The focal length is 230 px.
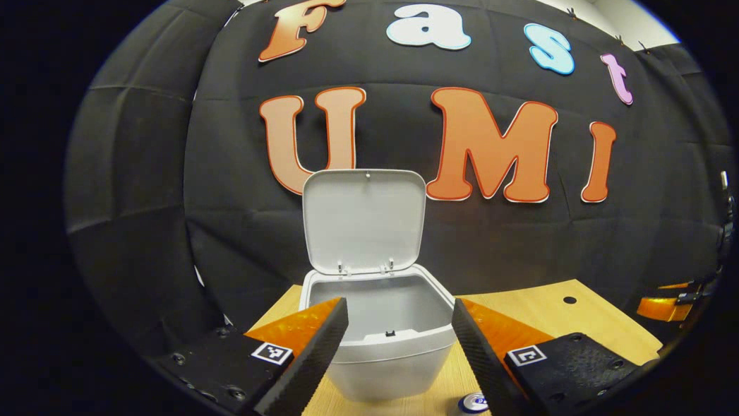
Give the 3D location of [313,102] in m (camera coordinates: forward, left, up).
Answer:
(0.524, 0.155, 0.308)

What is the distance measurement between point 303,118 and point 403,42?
35.6 centimetres

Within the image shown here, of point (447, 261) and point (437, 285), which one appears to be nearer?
point (437, 285)

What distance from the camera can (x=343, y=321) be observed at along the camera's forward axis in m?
0.137

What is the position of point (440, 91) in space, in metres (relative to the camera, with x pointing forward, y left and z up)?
(0.465, -0.164, 0.323)

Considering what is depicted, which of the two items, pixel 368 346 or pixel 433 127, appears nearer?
pixel 368 346

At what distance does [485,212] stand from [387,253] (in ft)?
1.040

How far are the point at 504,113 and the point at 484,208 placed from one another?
29.4cm

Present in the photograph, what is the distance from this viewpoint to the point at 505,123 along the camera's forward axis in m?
0.465

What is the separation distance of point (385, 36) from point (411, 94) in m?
0.227

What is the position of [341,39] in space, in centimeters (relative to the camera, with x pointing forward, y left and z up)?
(46.1, 10.0, 52.3)

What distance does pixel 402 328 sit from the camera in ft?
1.549

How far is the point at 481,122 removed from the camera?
0.471 metres

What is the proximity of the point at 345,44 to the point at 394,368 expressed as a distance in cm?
79.2

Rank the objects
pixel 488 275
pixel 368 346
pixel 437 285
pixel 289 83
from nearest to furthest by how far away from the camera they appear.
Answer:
pixel 368 346 → pixel 437 285 → pixel 289 83 → pixel 488 275

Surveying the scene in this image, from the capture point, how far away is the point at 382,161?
541mm

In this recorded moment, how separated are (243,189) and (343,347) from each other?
1.942 ft

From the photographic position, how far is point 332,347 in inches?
4.22

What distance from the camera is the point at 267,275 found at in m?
0.718

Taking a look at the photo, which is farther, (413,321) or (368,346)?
(413,321)

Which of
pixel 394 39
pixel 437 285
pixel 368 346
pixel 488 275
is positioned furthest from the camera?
pixel 488 275

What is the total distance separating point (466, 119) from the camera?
0.474 m

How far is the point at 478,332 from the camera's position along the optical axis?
89 millimetres
